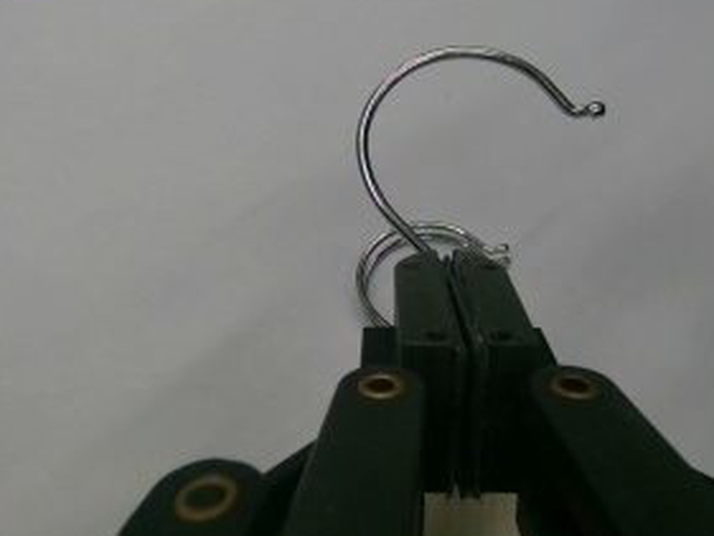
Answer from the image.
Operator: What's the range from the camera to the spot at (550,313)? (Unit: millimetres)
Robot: Somewhere near 178 millimetres.
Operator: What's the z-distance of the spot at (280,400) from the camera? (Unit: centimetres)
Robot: Approximately 16.4 centimetres.
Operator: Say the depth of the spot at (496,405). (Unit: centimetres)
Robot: That's 6.9 centimetres.
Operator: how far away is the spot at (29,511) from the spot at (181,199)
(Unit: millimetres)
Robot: About 111 millimetres, straight-line.
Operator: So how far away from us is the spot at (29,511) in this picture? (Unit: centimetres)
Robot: Looks like 14.8 centimetres.
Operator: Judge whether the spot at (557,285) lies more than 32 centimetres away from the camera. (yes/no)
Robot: no
